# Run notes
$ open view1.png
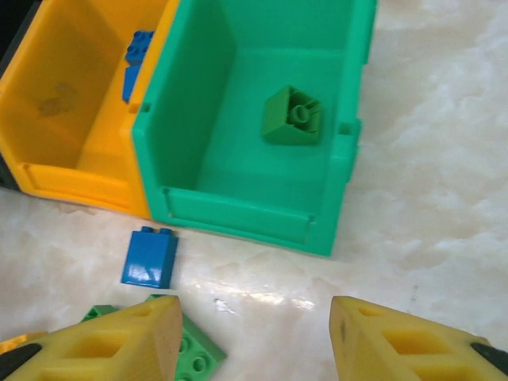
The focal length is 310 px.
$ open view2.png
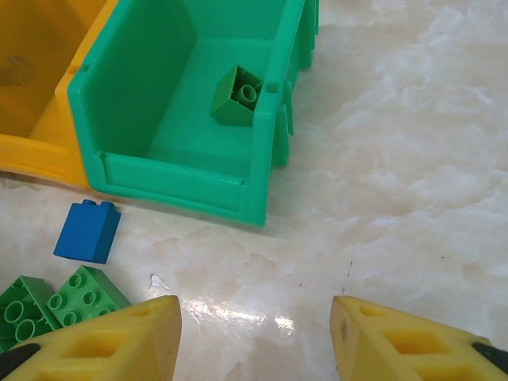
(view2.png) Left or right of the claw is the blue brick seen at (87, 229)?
Left.

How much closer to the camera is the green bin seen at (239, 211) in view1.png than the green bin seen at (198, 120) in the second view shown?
60 millimetres.

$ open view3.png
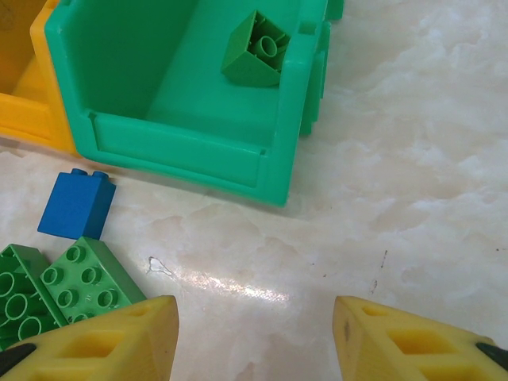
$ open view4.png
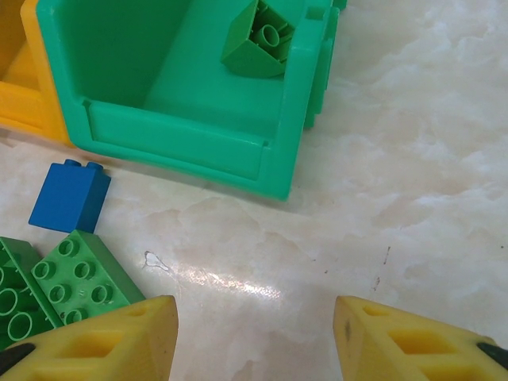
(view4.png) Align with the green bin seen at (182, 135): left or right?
Left.

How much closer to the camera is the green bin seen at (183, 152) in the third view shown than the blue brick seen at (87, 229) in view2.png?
61 millimetres.

